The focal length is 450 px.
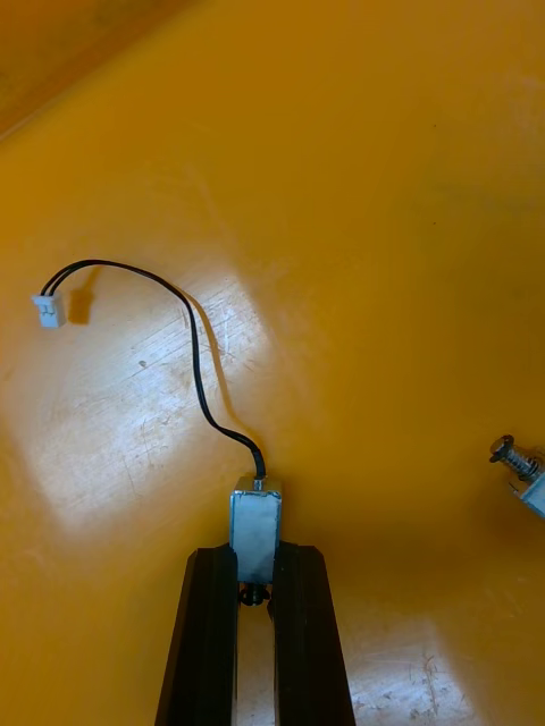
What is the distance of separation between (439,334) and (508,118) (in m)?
0.049

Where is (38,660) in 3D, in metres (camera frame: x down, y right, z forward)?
(0.082, -0.059, 0.117)

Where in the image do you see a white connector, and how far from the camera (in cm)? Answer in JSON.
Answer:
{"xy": [48, 309], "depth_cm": 10.9}

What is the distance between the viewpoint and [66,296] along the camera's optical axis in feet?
0.366

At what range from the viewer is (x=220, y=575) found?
9.1cm

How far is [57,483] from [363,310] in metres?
0.088

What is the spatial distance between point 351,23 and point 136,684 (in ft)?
0.552

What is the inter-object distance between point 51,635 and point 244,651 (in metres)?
0.051

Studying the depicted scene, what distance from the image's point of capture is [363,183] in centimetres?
10.0

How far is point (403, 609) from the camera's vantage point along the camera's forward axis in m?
0.103

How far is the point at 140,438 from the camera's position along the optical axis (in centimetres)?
11.0

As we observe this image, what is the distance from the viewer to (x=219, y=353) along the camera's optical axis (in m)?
0.107

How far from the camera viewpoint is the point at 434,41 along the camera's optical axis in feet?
0.318

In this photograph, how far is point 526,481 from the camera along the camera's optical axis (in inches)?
3.56

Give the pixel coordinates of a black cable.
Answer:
[199,374]

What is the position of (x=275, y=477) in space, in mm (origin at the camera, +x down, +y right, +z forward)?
(30, 3, 106)
